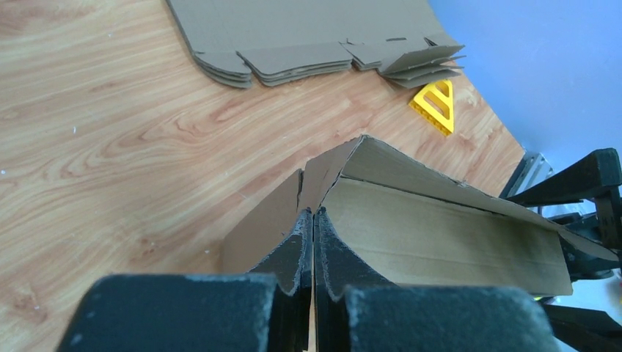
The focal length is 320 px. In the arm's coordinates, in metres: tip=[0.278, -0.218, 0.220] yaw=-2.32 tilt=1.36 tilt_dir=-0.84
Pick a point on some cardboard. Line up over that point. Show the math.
Cardboard: at (288, 40)
Going straight down, the gripper lands at: (226, 277)
Gap right in the image ≈ 0.042 m
Gap up in the image ≈ 0.340 m
Image right, in the arm's axes = (cos(yaw), sin(yaw)) = (cos(-2.32), sin(-2.32)) = (-0.681, -0.732)
Image up, in the arm's axes = (-sin(yaw), cos(yaw)) = (0.732, -0.681)
Move = gap right × image right + gap up × image up = 0.042 × (-0.681, -0.732) + 0.340 × (0.732, -0.681) = (0.220, -0.262) m
New position = tip + move = (0.278, -0.218) + (0.220, -0.262) = (0.498, -0.480) m
Distance to move = √(0.220² + (-0.262)²) = 0.342 m
Already lined up (within 0.02 m)? 0.342 ≥ 0.02, so no
